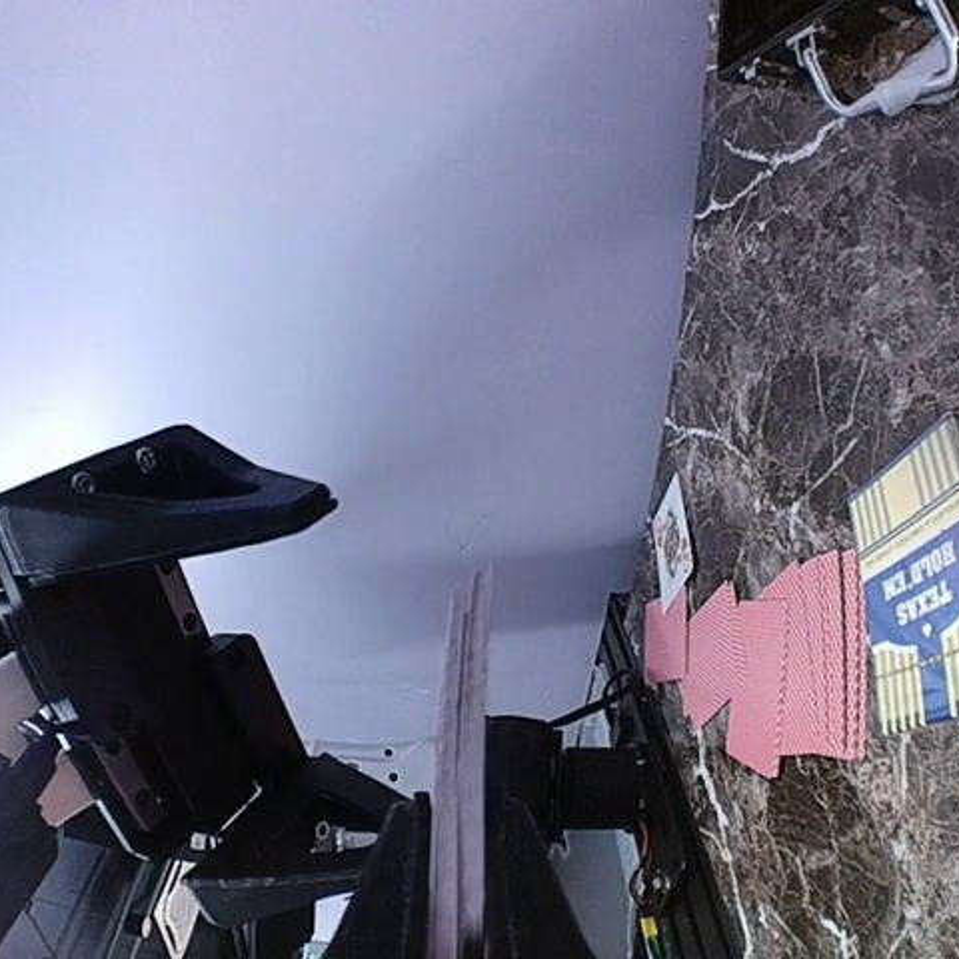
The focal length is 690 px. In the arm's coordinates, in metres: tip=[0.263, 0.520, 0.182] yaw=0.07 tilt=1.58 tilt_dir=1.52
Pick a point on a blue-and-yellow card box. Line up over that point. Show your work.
Blue-and-yellow card box: at (950, 598)
Going straight down, the gripper lands: right of the image
Offset right in the image ~ 0.007 m, after correcting for the viewing angle (in raw pixels, the point is left of the landing spot)
Offset up in the image ~ 0.077 m
Image right, in the arm's axes = (cos(yaw), sin(yaw)) = (cos(0.07), sin(0.07)) = (0.998, 0.070)
Image up, in the arm's axes = (-sin(yaw), cos(yaw)) = (-0.070, 0.998)
Move = offset right * image right + offset up * image up = 0.007 * (0.998, 0.070) + 0.077 * (-0.070, 0.998) = (0.002, 0.077) m
Target = tip + move = (0.263, 0.520) + (0.002, 0.077) = (0.265, 0.597) m
Length of the move = sqrt(0.002**2 + 0.077**2) = 0.077 m
Lined up before the move (within 0.02 m)? 0.077 >= 0.02, so no
